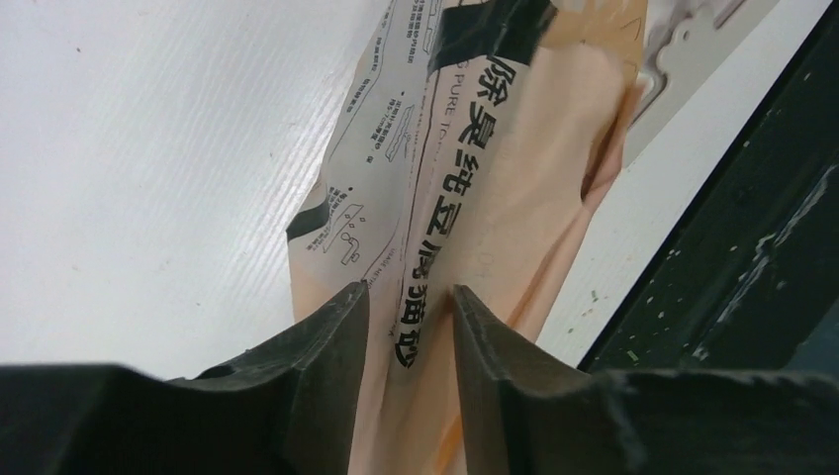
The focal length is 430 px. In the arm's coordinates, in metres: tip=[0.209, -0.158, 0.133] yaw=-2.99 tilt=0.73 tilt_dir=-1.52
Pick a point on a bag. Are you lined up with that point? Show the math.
Bag: pixel (470, 168)
Spot straight below the gripper: (411, 289)
Gap right in the image ≈ 0.018 m
Gap up in the image ≈ 0.042 m
Image right, in the arm's axes = (cos(yaw), sin(yaw)) = (cos(-2.99), sin(-2.99)) = (-0.989, -0.151)
Image up, in the arm's axes = (-sin(yaw), cos(yaw)) = (0.151, -0.989)
Move = gap right * image right + gap up * image up = 0.018 * (-0.989, -0.151) + 0.042 * (0.151, -0.989) = (-0.011, -0.044) m
New position = tip + move = (0.209, -0.158) + (-0.011, -0.044) = (0.198, -0.202) m
Distance to move = sqrt((-0.011)^2 + (-0.044)^2) = 0.045 m
Lined up (within 0.02 m)? 0.045 >= 0.02, so no
